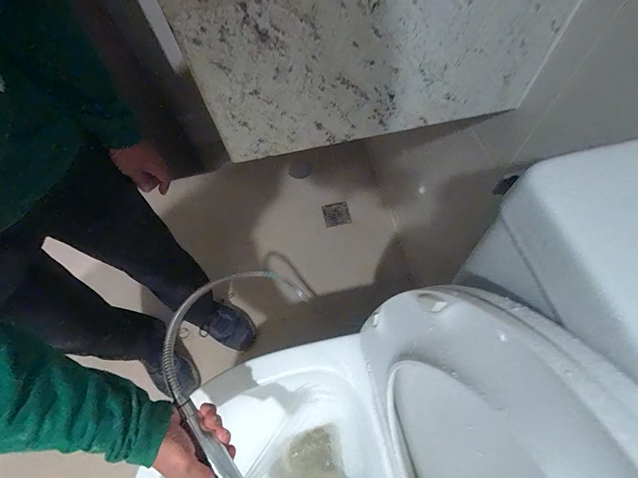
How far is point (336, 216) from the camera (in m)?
1.185
